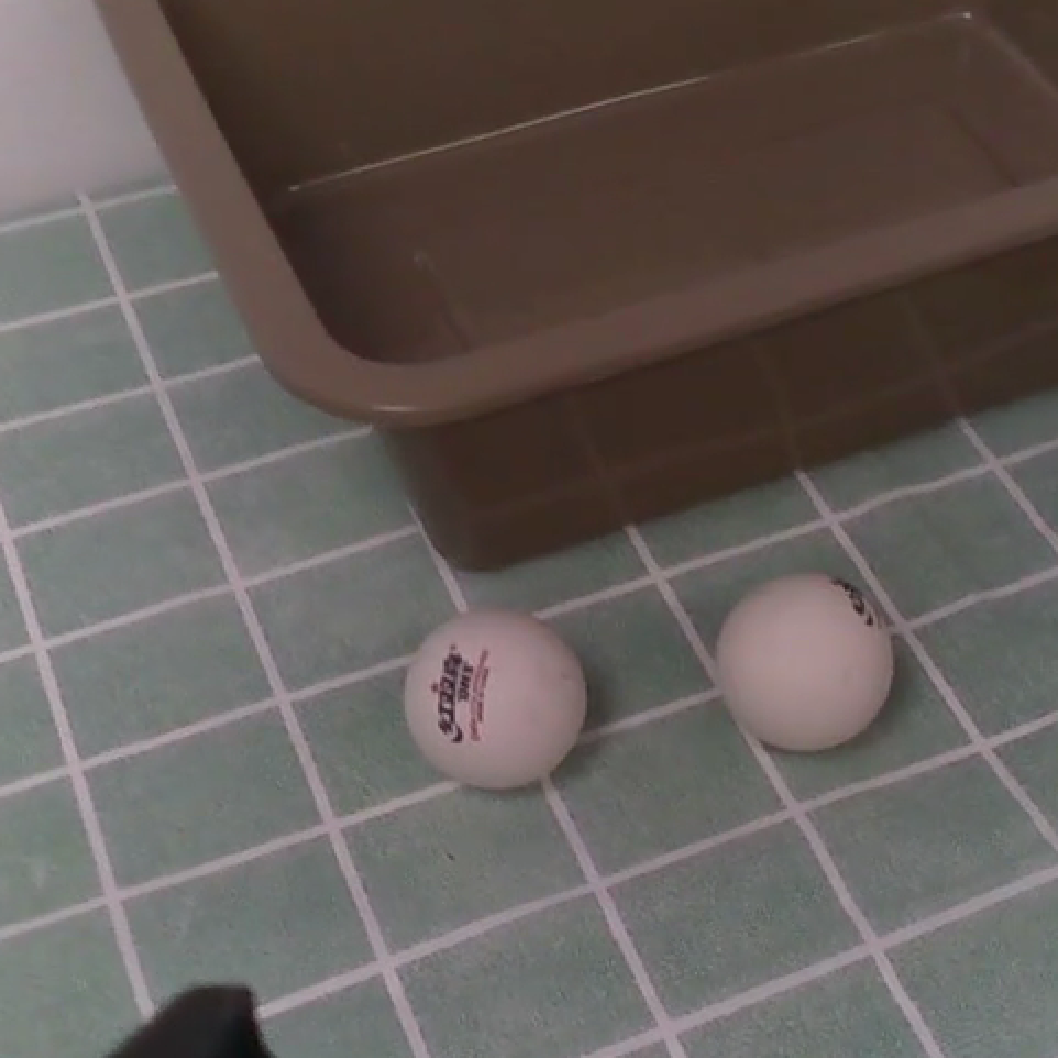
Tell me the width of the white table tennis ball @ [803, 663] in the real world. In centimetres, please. 3.8 centimetres, roughly.
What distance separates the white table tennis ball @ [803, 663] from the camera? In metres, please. Maybe 0.426 metres.
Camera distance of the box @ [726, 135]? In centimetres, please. I'd estimate 60.5 centimetres.
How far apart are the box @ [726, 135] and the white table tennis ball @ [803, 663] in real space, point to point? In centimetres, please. It comes to 23.9 centimetres.
